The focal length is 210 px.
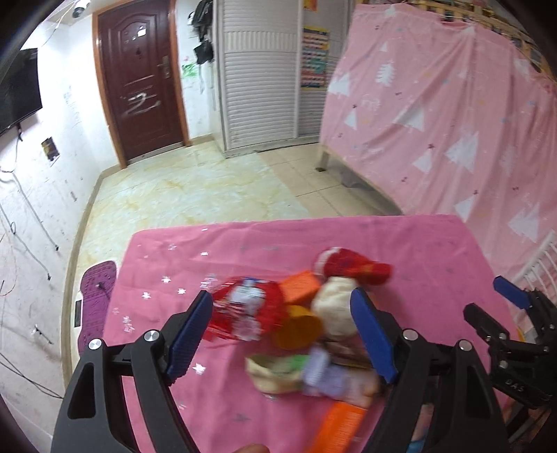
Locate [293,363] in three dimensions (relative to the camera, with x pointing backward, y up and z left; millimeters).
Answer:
(-153, -103, -11)

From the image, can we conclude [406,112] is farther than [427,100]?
Yes

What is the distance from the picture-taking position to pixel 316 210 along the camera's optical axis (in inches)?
56.31

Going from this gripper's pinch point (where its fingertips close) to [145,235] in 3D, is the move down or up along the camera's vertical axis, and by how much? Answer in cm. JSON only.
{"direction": "up", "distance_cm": 3.8}

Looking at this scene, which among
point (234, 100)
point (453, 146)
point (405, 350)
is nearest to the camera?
point (405, 350)

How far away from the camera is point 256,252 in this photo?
25.5 cm

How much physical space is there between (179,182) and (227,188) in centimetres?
48.0

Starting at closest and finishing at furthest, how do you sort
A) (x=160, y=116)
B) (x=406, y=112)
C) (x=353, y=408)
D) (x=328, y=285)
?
(x=353, y=408), (x=328, y=285), (x=406, y=112), (x=160, y=116)

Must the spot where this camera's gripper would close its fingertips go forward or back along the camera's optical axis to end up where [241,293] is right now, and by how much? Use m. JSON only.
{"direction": "forward", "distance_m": 0.032}

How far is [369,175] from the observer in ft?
4.13

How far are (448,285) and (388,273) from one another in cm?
14.8

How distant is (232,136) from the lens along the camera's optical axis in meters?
1.78

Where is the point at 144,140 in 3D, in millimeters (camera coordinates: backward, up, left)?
(-1882, 1088, 1534)

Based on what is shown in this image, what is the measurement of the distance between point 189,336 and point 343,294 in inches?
5.13

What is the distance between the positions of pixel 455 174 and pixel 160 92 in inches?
101.84

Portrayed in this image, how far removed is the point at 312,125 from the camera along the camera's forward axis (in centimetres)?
206.4

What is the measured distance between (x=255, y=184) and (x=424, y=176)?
1188 mm

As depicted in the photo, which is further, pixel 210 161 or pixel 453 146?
pixel 210 161

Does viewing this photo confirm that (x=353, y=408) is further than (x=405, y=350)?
Yes

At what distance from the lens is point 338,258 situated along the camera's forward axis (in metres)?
0.20

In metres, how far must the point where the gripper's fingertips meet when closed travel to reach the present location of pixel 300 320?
0.05

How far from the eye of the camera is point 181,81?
1.58 m

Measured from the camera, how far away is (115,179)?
1.76 m

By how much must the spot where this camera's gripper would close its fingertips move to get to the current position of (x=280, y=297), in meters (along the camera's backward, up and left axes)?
(-0.033, -0.012, 0.000)

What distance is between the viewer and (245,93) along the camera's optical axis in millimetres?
1529

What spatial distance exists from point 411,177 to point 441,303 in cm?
104.7

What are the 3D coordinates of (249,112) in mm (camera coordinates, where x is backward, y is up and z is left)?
(-1677, 1118, 276)
